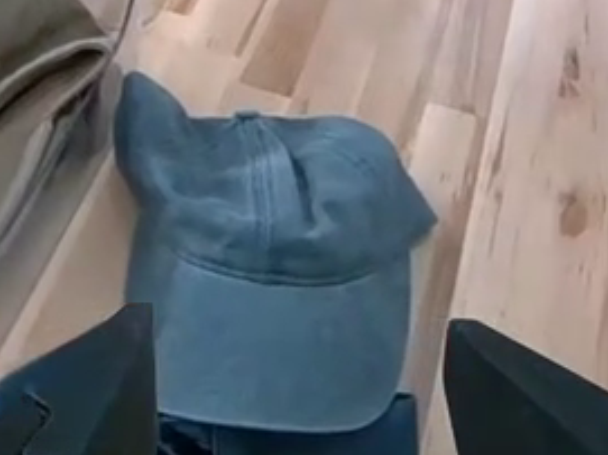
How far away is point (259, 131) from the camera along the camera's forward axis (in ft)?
1.45

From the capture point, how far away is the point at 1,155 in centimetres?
38.2

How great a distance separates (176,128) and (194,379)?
0.481 feet

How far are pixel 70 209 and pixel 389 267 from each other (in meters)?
0.20

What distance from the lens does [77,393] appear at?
2.93 inches

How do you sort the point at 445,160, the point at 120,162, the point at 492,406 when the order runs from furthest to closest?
the point at 445,160 → the point at 120,162 → the point at 492,406

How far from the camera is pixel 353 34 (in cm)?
53.3

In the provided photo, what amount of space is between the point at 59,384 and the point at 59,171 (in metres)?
0.39

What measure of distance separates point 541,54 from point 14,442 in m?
0.54

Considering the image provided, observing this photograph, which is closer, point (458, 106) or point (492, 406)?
point (492, 406)

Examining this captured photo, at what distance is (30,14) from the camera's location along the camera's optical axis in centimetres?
39.1

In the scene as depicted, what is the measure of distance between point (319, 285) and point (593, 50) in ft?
1.04

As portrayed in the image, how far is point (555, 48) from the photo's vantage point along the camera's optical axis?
0.55 metres

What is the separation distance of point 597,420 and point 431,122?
44.0 centimetres

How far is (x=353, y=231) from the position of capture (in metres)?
0.40

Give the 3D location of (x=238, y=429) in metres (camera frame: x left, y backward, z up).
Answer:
(0.032, -0.348, -0.097)

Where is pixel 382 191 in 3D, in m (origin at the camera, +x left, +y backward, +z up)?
(-0.044, -0.416, 0.020)

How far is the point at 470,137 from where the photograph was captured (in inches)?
19.62

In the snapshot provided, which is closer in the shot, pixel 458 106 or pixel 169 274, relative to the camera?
pixel 169 274

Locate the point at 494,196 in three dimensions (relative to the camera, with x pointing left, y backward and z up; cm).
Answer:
(-12.3, -47.8, 2.0)

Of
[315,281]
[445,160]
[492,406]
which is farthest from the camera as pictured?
[445,160]

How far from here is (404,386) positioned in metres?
0.41

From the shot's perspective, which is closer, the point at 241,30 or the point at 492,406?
the point at 492,406
